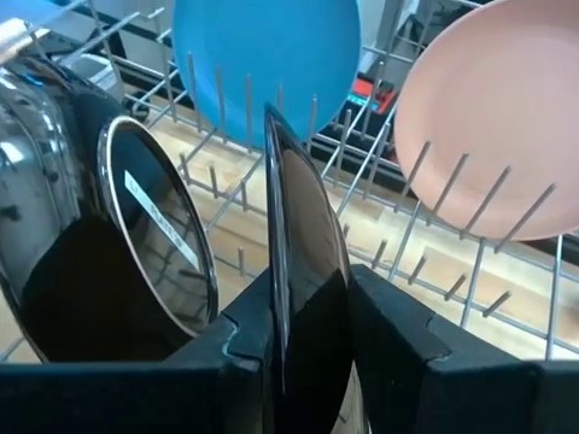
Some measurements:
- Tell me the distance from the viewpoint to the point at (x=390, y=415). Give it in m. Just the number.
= 0.073
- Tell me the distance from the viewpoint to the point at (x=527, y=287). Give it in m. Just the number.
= 0.369
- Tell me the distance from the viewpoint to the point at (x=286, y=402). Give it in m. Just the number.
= 0.074
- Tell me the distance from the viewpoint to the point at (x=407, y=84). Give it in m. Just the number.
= 0.333
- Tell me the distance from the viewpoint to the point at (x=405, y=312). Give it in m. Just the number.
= 0.075
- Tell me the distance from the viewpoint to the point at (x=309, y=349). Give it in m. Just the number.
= 0.081
